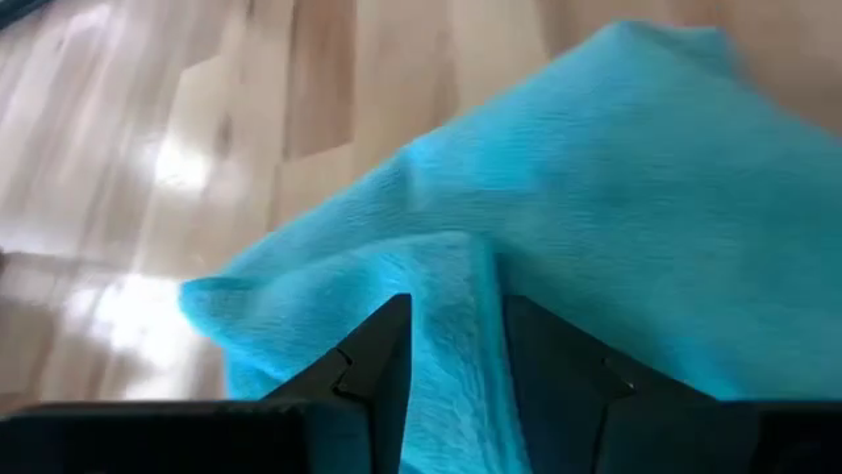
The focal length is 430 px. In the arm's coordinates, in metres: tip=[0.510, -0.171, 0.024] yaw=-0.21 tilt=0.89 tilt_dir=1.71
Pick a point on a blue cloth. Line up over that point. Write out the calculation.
Blue cloth: pixel (624, 196)
Going straight down, the gripper lands at: (467, 319)
Offset right in the image ≈ 0.044 m
Offset up in the image ≈ 0.032 m
Image right, in the arm's axes = (cos(yaw), sin(yaw)) = (cos(-0.21), sin(-0.21)) = (0.978, -0.208)
Image up, in the arm's axes = (-sin(yaw), cos(yaw)) = (0.208, 0.978)
Move = offset right × image right + offset up × image up = 0.044 × (0.978, -0.208) + 0.032 × (0.208, 0.978) = (0.050, 0.022) m
Target = tip + move = (0.510, -0.171) + (0.050, 0.022) = (0.560, -0.149) m
Distance to move = √(0.050² + 0.022²) = 0.055 m
Already lined up (within 0.02 m)? 0.055 ≥ 0.02, so no
